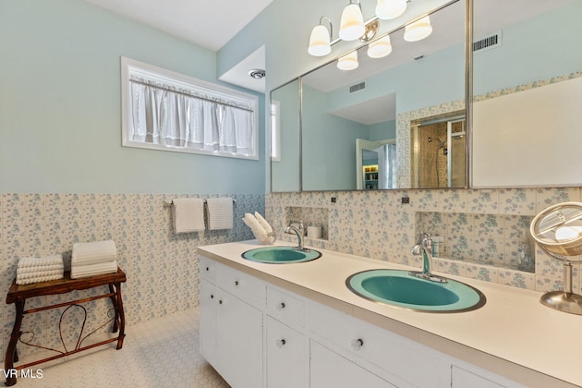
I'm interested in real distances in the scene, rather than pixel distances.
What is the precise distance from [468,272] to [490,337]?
21.3 inches

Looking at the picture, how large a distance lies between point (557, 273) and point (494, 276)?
183 mm

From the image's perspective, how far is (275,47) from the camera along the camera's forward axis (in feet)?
7.35

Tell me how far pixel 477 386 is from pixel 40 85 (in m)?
2.94

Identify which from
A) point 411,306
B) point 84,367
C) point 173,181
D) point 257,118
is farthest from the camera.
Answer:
point 257,118

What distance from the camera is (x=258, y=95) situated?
130 inches

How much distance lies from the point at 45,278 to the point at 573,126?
2.85 metres

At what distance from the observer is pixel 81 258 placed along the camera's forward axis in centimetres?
190

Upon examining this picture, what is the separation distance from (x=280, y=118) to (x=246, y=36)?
100cm

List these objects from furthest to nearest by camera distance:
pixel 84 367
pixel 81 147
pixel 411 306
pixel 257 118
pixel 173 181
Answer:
1. pixel 257 118
2. pixel 173 181
3. pixel 81 147
4. pixel 84 367
5. pixel 411 306

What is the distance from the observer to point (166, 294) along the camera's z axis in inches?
102

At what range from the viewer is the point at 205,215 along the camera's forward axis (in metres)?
2.81

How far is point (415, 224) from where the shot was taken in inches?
52.7

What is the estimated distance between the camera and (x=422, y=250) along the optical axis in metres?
1.13

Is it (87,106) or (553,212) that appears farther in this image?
(87,106)

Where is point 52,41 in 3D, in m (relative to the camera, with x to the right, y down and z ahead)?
(-1.81, -1.16, 2.03)

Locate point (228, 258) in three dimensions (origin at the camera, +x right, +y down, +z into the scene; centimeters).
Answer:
(-36, 37, 154)

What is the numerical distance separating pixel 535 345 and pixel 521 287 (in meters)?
0.48

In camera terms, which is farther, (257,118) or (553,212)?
(257,118)

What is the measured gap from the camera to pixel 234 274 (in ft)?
4.93

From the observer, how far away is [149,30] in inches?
98.7

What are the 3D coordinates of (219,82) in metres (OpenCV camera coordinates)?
(-0.80, -1.24, 2.99)

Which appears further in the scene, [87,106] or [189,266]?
[189,266]
